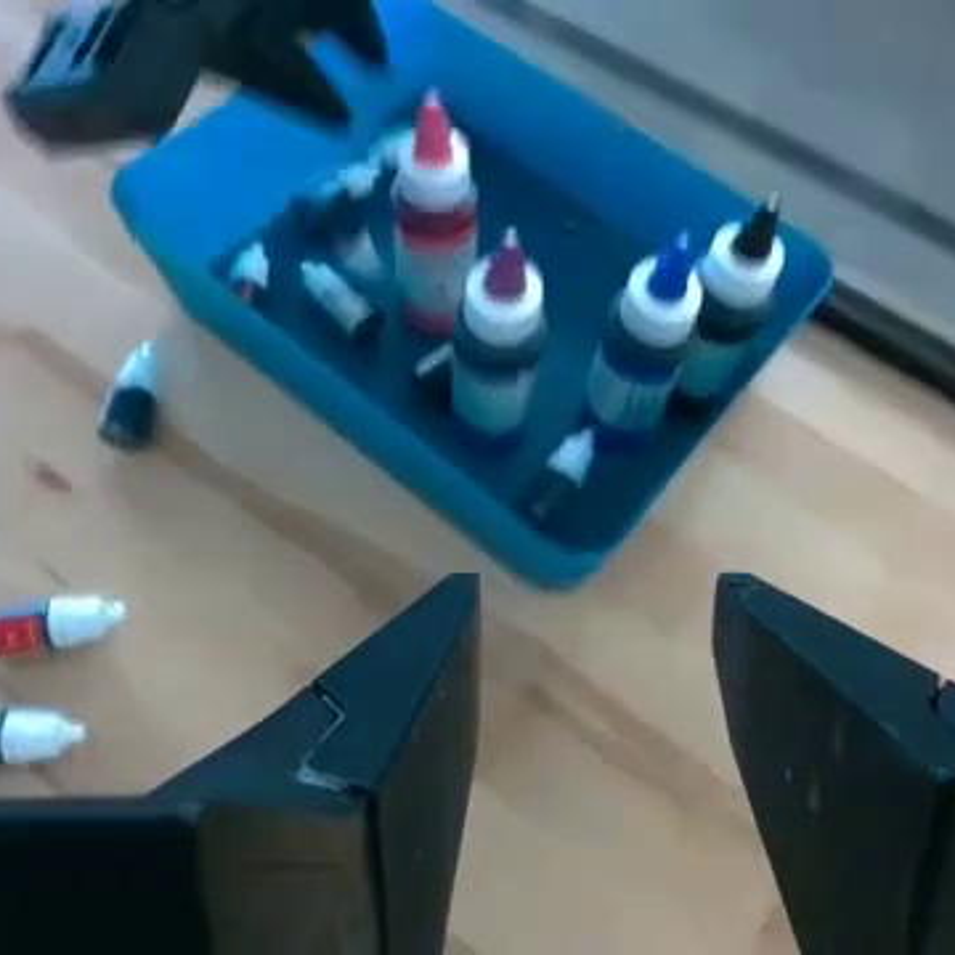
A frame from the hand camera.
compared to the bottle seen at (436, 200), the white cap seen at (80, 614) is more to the left in this shot.
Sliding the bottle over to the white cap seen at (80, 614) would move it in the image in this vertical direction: down.
